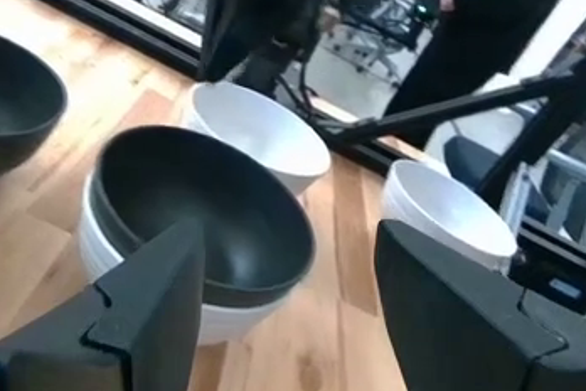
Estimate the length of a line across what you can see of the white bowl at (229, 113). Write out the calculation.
Physical size: about 15.1 cm
Edges: (192, 91), (325, 172)
Size in the image = sqrt((325 - 192)^2 + (172 - 91)^2) = 156 px
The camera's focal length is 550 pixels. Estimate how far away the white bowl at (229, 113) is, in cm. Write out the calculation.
Depth = focal length * physical size / size in the image = 550 * 15.1 / 156 = 53.2 cm
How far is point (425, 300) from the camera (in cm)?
8.2
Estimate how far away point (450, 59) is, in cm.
161.4
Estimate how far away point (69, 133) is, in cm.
50.6
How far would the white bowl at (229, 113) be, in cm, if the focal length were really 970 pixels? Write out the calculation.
Depth = focal length * physical size / size in the image = 970 * 15.1 / 156 = 93.9 cm
